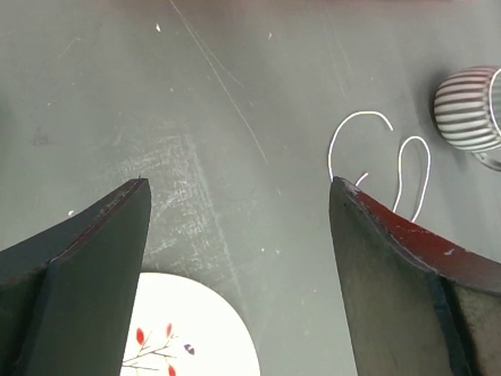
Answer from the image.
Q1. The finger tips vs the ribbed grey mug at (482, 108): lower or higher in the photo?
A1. Lower.

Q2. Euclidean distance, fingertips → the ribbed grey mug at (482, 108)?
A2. Around 42.5 cm.

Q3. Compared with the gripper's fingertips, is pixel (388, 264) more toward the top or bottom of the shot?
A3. Bottom.

